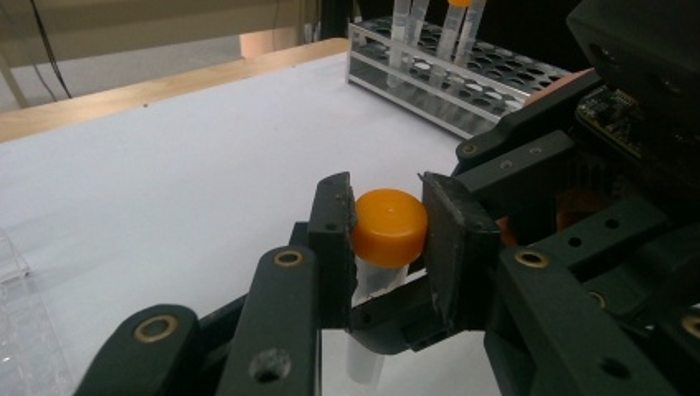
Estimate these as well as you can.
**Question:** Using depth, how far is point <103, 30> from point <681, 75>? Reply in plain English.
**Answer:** Roughly 1.585 m.

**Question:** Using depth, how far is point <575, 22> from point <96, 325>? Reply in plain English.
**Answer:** Roughly 0.260 m.

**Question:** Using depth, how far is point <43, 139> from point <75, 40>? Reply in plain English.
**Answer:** Roughly 1.198 m.

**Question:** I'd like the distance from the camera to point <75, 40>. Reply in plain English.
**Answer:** About 1.199 m from the camera.

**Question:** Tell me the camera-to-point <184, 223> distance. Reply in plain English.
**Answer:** That's 0.259 m.

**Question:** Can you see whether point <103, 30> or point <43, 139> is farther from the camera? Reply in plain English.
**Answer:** Point <103, 30>, I'd say.

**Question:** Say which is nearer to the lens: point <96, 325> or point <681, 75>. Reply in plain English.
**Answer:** That's point <681, 75>.

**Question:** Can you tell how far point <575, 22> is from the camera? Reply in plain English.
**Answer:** Looks like 0.112 m.

